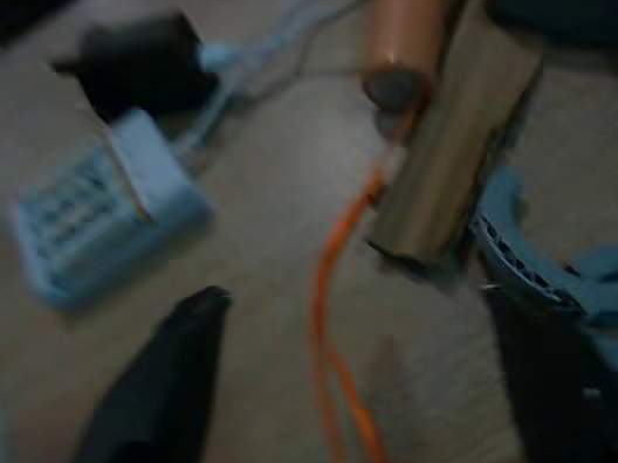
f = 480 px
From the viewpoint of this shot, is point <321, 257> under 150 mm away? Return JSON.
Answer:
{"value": false}
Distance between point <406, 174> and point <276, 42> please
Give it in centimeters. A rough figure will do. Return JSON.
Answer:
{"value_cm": 14}
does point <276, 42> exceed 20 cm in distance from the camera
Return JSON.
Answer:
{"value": true}
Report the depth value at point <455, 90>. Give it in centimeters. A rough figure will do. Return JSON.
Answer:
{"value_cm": 21}
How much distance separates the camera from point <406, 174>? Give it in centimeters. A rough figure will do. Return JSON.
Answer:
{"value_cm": 20}
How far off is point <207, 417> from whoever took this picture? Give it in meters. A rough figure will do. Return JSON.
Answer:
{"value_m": 0.09}
